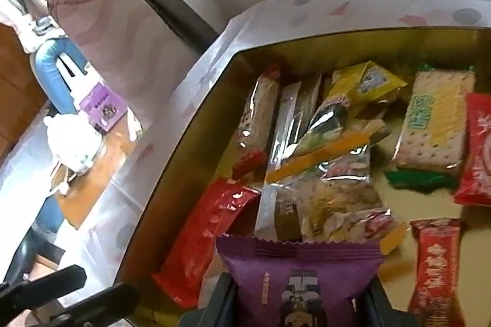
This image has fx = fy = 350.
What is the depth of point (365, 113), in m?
0.266
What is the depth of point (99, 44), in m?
0.427
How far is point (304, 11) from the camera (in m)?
0.419
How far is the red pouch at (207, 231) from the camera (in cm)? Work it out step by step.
Physical size ~ 10.9 cm
Endpoints: (170, 297), (236, 182)
Size in the image = sqrt((236 - 170)**2 + (297 - 182)**2) = 133 px
Depth = focal length * physical size / size in the image = 350 * 10.9 / 133 = 28.7 cm
